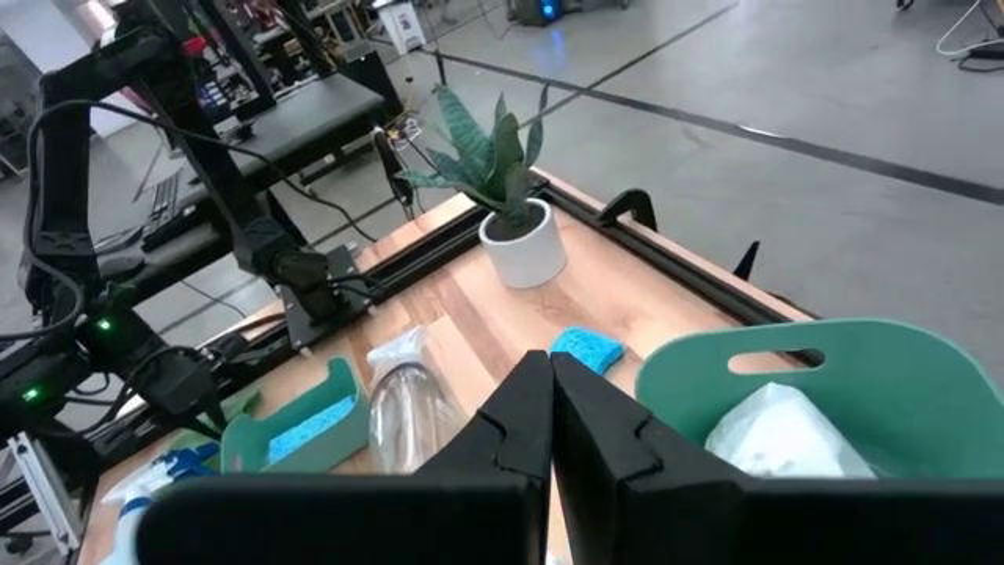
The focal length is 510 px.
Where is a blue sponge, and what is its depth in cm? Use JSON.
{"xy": [598, 350], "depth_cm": 51.1}
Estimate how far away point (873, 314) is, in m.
1.46
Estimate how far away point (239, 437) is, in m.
0.56
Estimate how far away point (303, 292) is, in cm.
69.7
